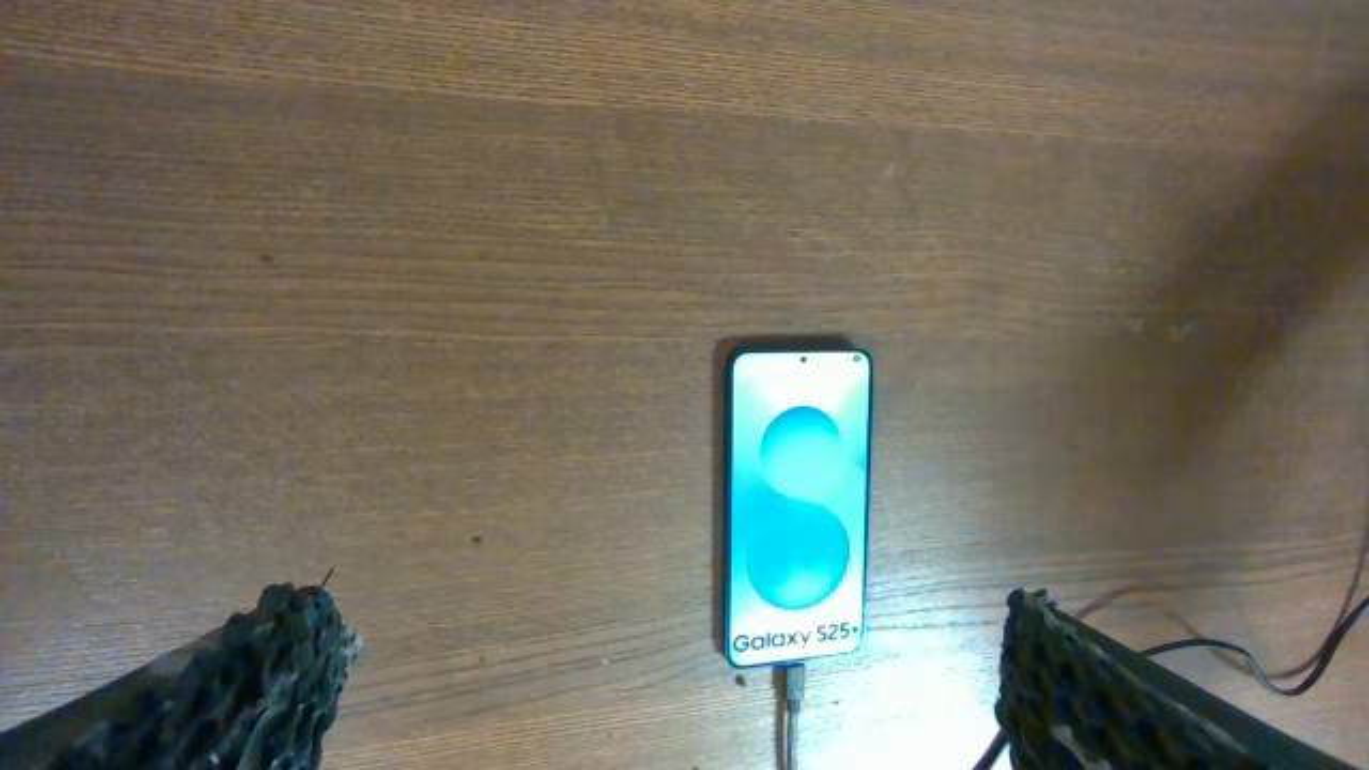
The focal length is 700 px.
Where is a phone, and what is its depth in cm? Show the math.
Position in the image: (801, 392)
Endpoints: (795, 660), (800, 352)
Size in pixels = sqrt((800 - 795)^2 + (660 - 352)^2) = 308 px
True size ≈ 15.6 cm
Depth = focal length * true size / size in pixels = 700 * 15.6 / 308 = 35.5 cm
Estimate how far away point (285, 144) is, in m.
0.275
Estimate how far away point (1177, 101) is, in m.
0.399
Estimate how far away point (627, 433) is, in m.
0.325
